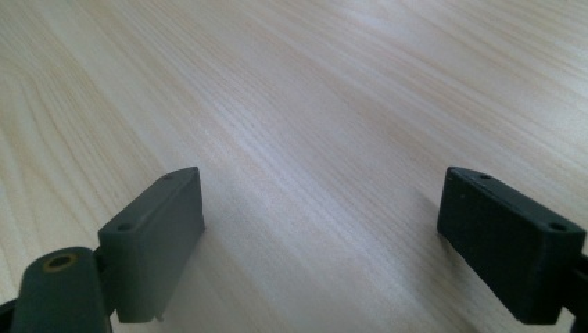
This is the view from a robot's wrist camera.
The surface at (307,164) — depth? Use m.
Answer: About 0.115 metres from the camera.
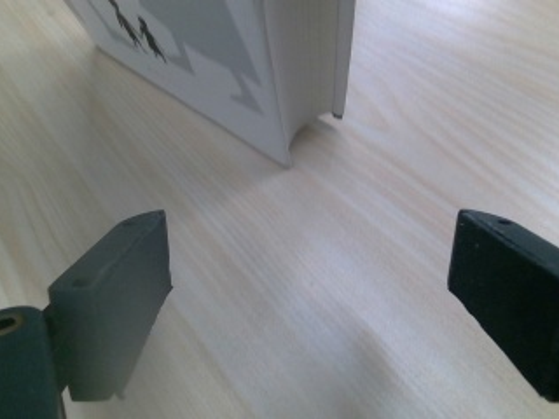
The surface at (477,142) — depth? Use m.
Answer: About 0.192 metres from the camera.
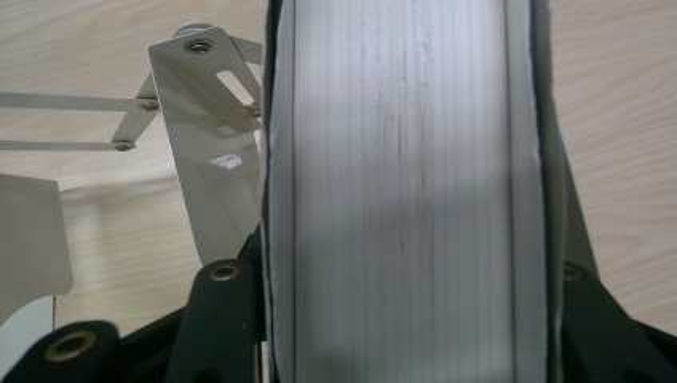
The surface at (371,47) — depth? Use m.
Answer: About 0.064 metres from the camera.
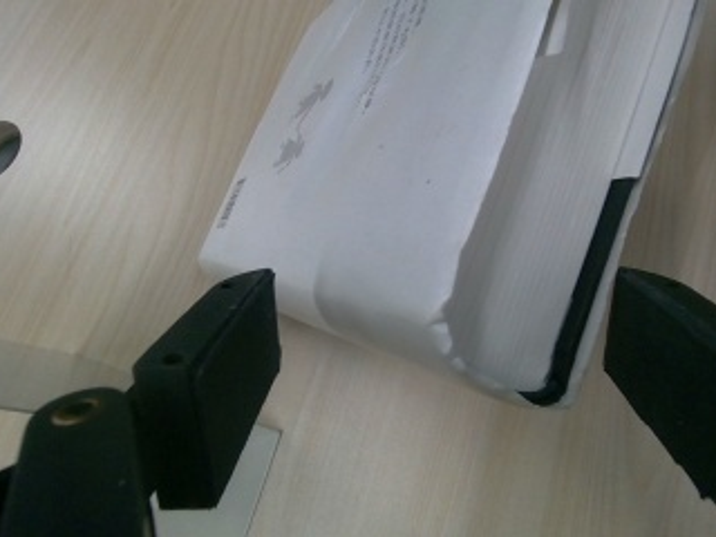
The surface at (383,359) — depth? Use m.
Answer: About 0.248 metres from the camera.
